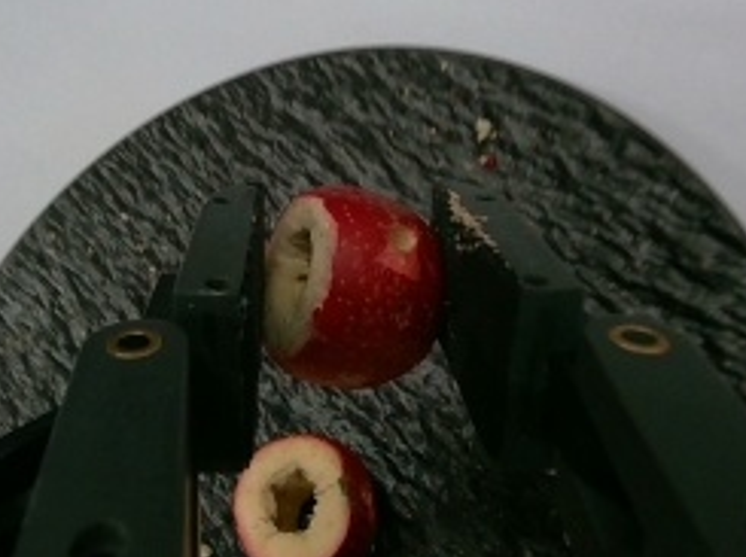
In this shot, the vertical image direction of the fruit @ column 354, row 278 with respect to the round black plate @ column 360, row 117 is down.
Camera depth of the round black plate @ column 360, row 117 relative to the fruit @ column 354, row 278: farther.
